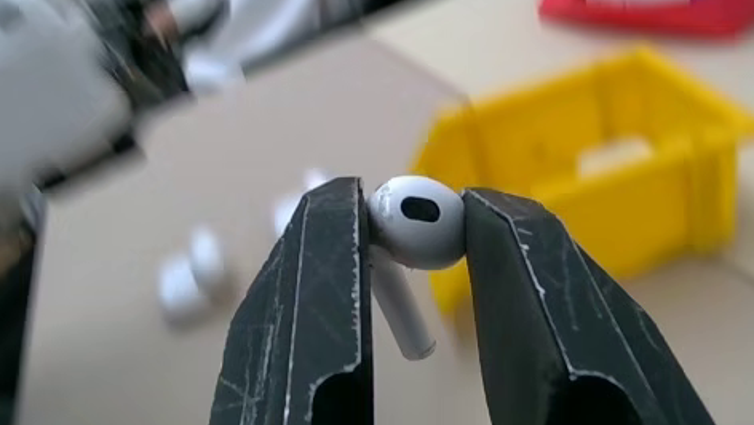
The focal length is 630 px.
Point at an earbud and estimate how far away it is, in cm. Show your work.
Location: (417, 216)
Endpoints: (416, 176), (416, 267)
Size in pixels = 267 - 176 = 91 px
Real size ≈ 1.4 cm
Depth = focal length × real size / size in pixels = 630 × 1.4 / 91 = 9.7 cm
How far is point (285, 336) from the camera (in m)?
0.061
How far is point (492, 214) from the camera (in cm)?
8.3
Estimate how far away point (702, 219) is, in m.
0.313
